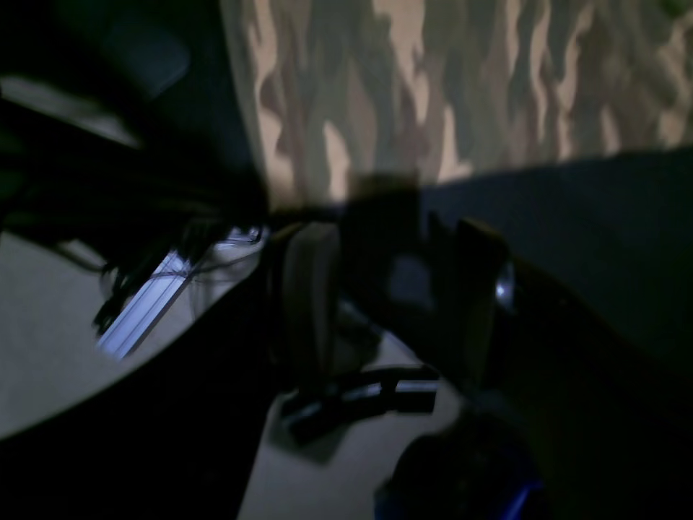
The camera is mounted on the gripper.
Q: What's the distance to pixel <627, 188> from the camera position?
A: 205 millimeters.
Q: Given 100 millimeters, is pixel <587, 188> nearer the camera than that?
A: No.
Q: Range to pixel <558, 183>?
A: 204 millimeters.
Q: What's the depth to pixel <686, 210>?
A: 209 millimeters.
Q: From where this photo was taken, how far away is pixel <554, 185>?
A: 204 millimeters.
